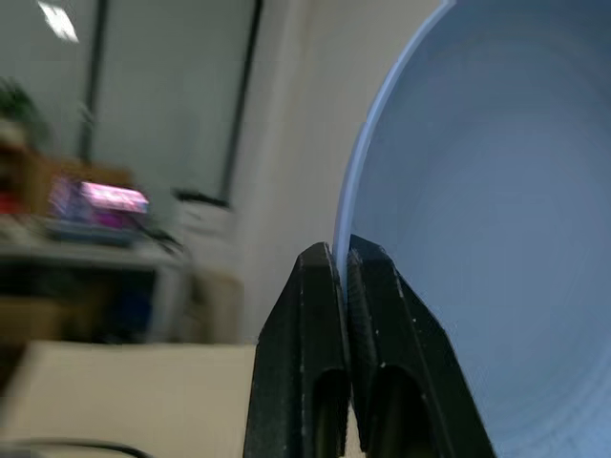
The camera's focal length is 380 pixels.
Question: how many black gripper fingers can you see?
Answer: two of them

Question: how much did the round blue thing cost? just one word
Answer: unknown

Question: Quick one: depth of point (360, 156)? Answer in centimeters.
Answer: It's roughly 8.2 cm from the lens.

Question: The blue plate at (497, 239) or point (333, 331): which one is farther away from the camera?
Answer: My answer is the blue plate at (497, 239).

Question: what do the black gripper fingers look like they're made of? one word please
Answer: plastic

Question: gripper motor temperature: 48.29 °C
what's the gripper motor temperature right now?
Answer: it's 48.29 °c

